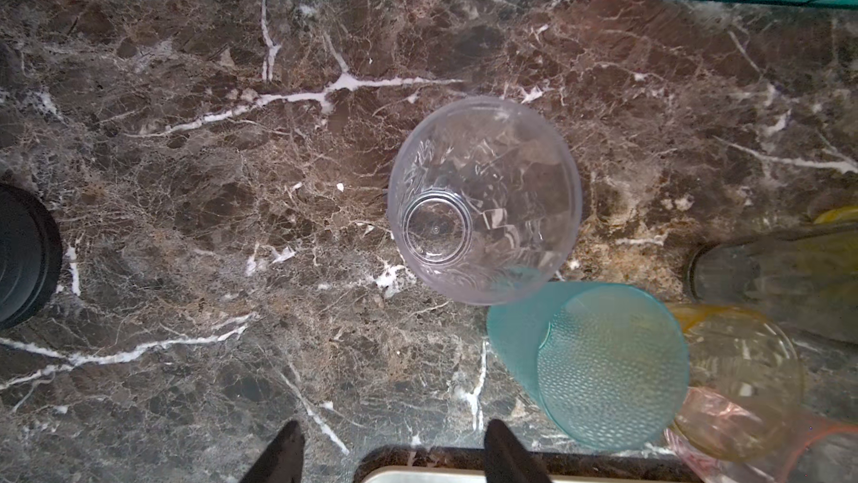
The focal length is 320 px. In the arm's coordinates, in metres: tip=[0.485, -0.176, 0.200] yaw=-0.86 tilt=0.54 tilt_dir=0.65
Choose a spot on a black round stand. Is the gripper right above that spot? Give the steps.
Black round stand: pixel (23, 272)
Where the gripper would land: (384, 333)
Offset right in the image ≈ -0.286 m
Offset up in the image ≈ 0.050 m
Image right, in the arm's axes = (cos(yaw), sin(yaw)) = (cos(-0.86), sin(-0.86)) = (0.652, -0.758)
Image up, in the arm's axes = (-sin(yaw), cos(yaw)) = (0.758, 0.652)
Move = offset right · image right + offset up · image up = -0.286 · (0.652, -0.758) + 0.050 · (0.758, 0.652) = (-0.149, 0.249) m
Target = tip + move = (0.485, -0.176) + (-0.149, 0.249) = (0.336, 0.073) m
Length of the move = √((-0.149)² + 0.249²) = 0.290 m
Lined up (within 0.02 m)? 0.290 ≥ 0.02, so no
